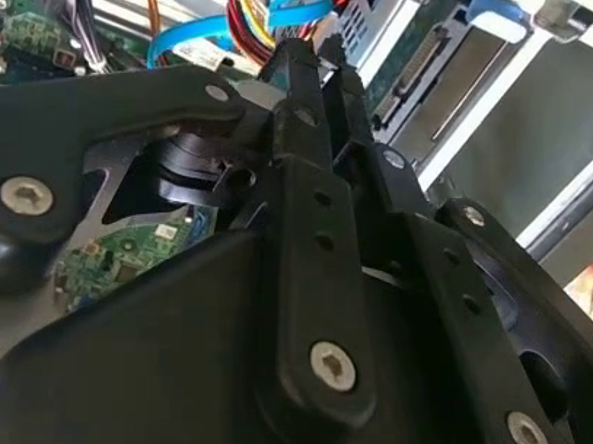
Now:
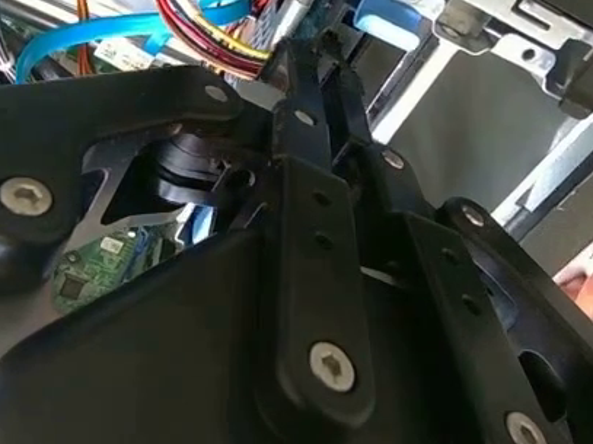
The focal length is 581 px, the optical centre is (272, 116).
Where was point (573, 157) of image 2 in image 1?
out of view
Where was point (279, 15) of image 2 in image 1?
[377, 13]
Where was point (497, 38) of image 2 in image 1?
[580, 27]
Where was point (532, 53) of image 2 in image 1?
out of view
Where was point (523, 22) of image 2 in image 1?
out of view
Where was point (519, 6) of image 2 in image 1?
out of view
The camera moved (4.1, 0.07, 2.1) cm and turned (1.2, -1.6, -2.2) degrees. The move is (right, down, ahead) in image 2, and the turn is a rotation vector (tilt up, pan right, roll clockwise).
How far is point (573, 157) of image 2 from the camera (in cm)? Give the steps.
In image 1: out of view, so can't triangulate
Depth by eye ≈ 15.4 cm
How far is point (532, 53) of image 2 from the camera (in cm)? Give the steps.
In image 1: out of view, so can't triangulate
Depth by eye ≈ 14.8 cm
